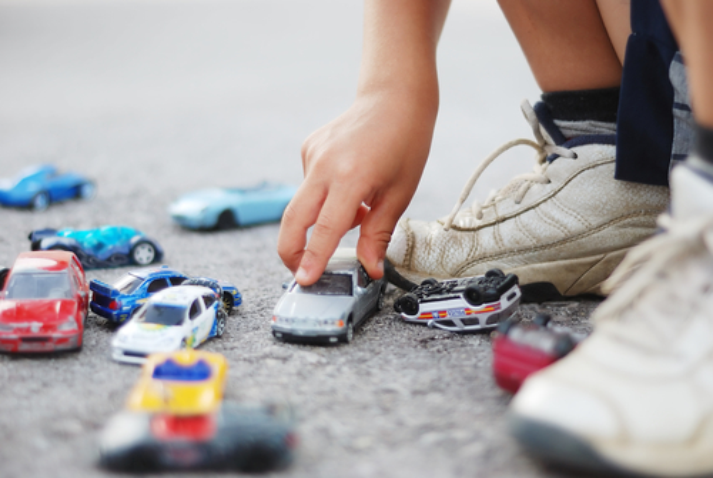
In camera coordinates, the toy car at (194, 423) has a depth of 49.1 centimeters.
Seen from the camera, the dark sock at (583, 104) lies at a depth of 70.3 centimeters.
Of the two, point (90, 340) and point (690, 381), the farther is point (90, 340).
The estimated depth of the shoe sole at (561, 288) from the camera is 69.5 centimeters.
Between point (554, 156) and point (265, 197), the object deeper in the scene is point (265, 197).
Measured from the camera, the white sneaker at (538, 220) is 69.4 centimeters away.
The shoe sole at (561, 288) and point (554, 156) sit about 9.1 centimeters from each other.
